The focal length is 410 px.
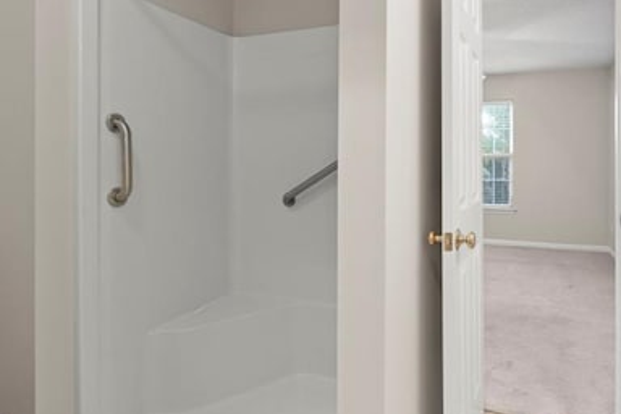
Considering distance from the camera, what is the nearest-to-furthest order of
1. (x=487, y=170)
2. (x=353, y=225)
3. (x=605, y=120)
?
(x=353, y=225) → (x=605, y=120) → (x=487, y=170)

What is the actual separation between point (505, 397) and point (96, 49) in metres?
2.37

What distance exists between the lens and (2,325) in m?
1.71

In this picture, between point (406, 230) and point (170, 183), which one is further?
point (170, 183)

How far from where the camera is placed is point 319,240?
2188 mm

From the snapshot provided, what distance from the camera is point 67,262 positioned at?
1.70 meters

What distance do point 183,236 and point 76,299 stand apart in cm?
53

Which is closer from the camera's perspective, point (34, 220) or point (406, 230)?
point (406, 230)

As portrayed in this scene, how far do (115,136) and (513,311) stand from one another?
2971 mm

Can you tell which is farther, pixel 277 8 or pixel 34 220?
pixel 277 8

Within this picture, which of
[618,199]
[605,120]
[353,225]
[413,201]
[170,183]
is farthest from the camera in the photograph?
[605,120]

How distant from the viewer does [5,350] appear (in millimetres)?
1709

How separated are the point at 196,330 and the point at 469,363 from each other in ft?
4.06

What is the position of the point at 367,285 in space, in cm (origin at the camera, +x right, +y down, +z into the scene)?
(15, 18, 98)

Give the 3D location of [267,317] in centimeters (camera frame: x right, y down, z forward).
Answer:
(-18, 54, 220)

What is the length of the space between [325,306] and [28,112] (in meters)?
1.47

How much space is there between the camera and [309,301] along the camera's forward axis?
2228 mm

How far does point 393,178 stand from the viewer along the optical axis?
0.99 metres

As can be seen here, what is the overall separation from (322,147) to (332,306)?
2.68 ft

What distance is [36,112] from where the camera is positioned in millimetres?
1561

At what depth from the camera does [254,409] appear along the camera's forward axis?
202 centimetres

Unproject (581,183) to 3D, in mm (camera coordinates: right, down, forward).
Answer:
(3611, -294, 4804)

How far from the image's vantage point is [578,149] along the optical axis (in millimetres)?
4752
